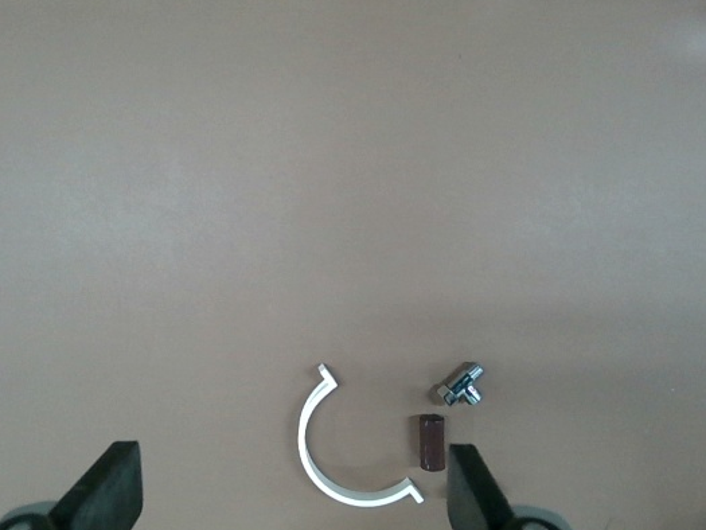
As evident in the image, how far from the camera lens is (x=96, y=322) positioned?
596 mm

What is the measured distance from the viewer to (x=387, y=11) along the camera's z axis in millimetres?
623

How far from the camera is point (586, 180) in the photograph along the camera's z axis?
647mm

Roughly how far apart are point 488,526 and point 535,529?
12 mm

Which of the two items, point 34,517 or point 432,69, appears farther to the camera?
point 432,69

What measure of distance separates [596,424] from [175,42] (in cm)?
68.5

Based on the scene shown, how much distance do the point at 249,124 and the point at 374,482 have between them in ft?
1.49

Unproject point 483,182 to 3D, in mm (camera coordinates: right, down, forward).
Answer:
(156, -99, 636)

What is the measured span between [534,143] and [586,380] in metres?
0.30

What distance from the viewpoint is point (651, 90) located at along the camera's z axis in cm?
65.3

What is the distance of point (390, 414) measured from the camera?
0.63 metres

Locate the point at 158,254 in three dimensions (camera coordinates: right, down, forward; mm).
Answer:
(-230, -12, 602)

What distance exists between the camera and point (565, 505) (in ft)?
2.13

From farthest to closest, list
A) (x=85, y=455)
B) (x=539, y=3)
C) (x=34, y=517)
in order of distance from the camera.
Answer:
(x=539, y=3) > (x=85, y=455) > (x=34, y=517)

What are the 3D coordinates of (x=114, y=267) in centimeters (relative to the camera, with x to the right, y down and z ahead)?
(-28.0, 0.2, 59.7)

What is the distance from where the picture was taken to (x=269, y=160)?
2.009 feet

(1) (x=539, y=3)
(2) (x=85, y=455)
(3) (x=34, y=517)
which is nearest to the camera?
(3) (x=34, y=517)

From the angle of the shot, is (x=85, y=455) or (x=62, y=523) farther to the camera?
(x=85, y=455)

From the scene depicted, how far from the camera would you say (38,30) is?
586 mm

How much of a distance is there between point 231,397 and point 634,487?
0.51m

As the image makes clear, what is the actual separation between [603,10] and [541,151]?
186mm

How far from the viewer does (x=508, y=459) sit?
2.110 ft
